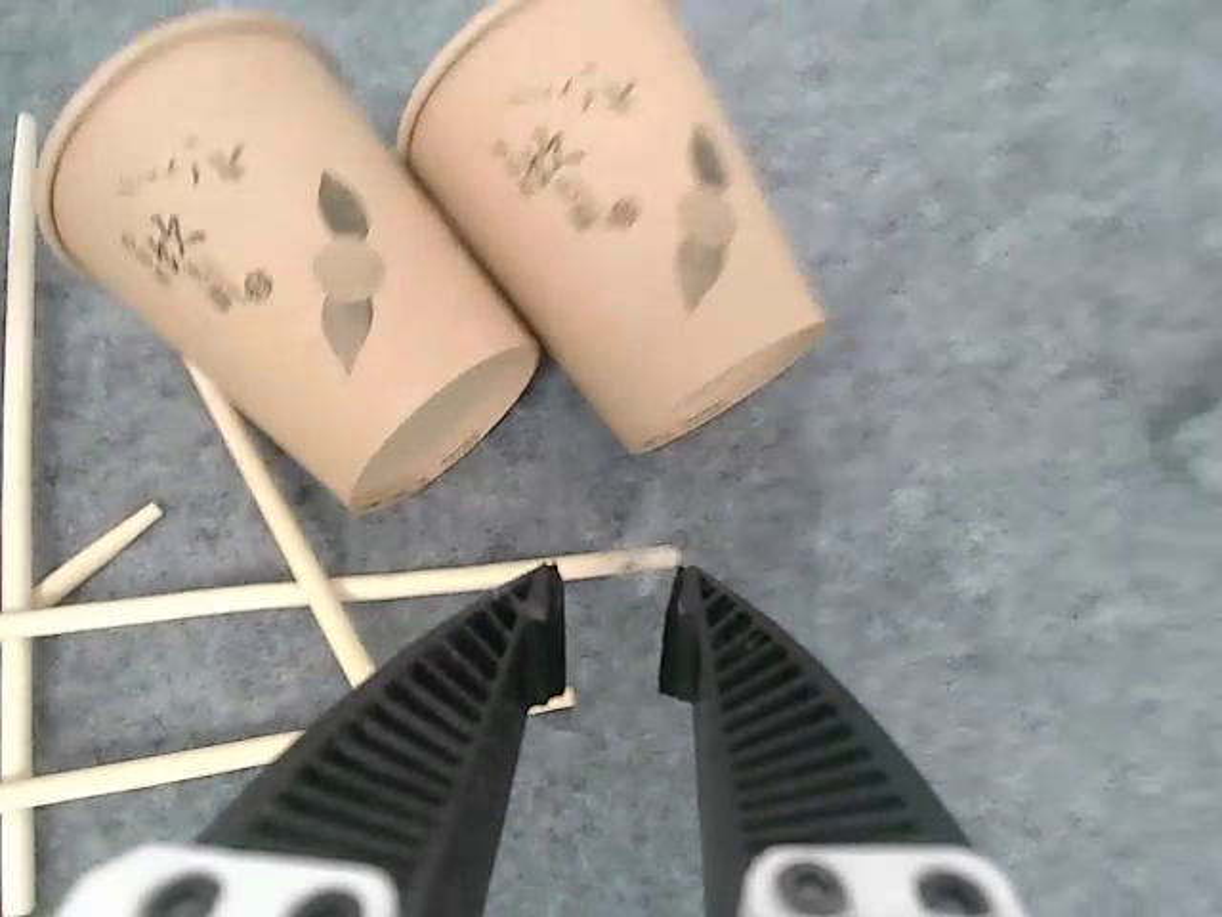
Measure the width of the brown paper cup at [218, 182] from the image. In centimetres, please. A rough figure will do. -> 6 cm
